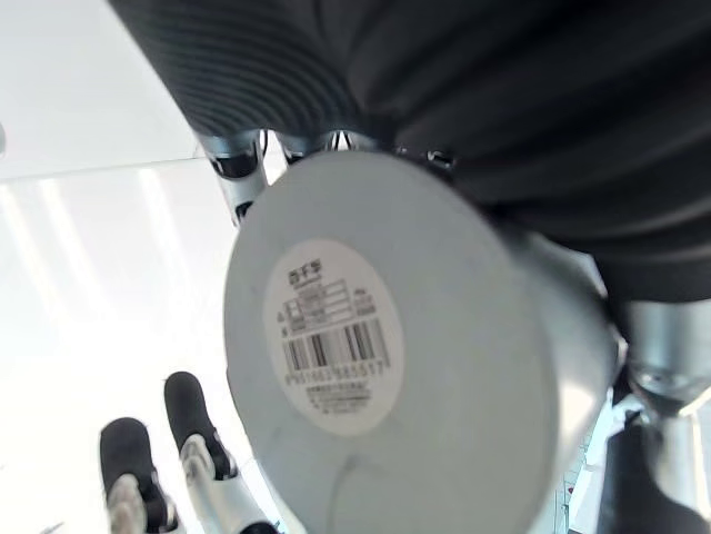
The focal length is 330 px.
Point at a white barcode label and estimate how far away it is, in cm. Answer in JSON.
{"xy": [331, 322], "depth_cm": 6.6}
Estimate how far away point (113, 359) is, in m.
0.579
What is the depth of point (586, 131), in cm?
4.9
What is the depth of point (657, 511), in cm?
7.6
